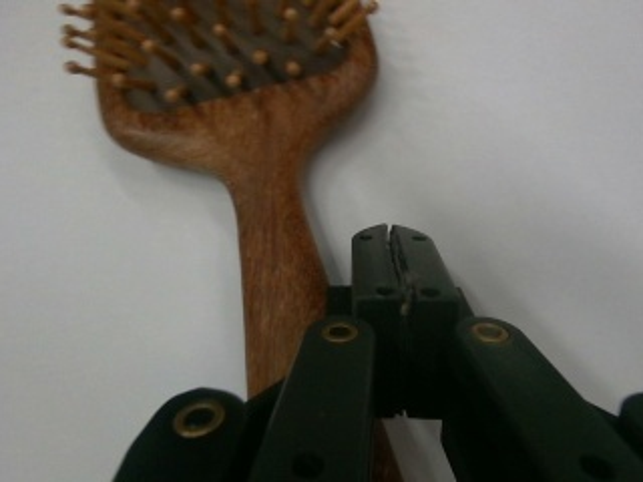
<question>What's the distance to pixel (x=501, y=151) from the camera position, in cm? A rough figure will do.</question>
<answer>13 cm.</answer>
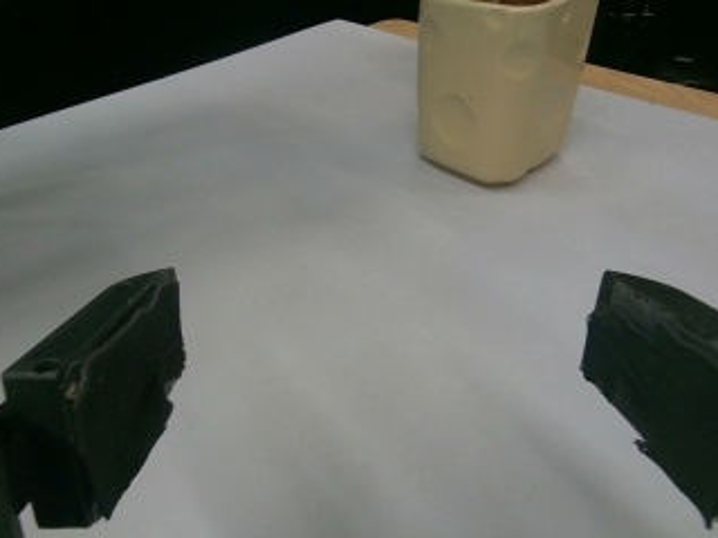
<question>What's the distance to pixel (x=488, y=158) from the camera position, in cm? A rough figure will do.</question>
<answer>30 cm.</answer>
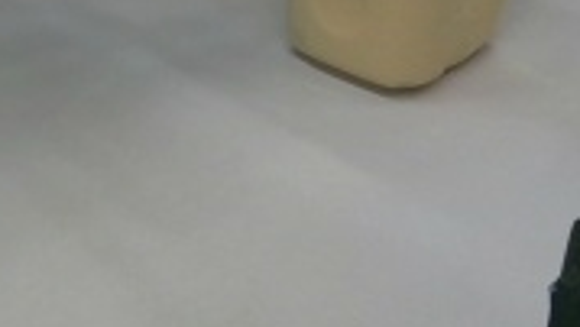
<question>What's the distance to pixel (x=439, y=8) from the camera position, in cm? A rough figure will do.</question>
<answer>31 cm.</answer>
